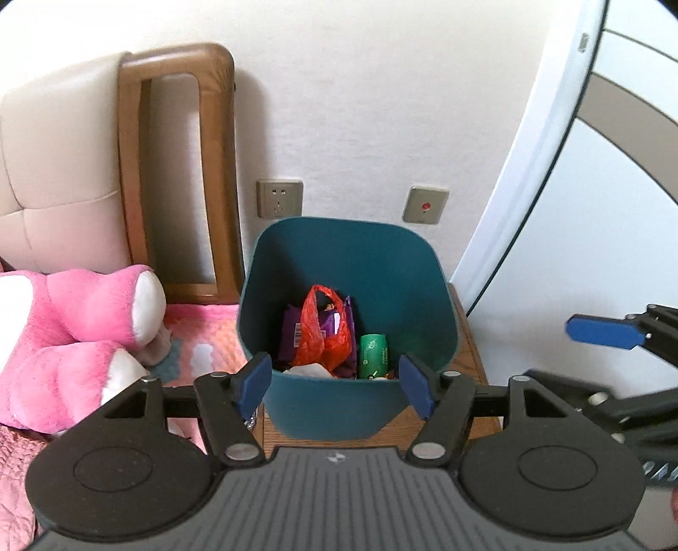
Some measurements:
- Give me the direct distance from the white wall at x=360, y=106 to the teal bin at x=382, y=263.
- It comes to 24.7 cm.
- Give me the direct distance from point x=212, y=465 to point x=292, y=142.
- It comes to 49.3 cm.
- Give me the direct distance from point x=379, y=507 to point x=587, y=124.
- It comes to 59.6 cm.
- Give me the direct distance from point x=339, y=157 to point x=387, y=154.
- It comes to 8.2 cm.
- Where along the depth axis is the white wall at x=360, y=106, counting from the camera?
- I'd estimate 43.7 cm.
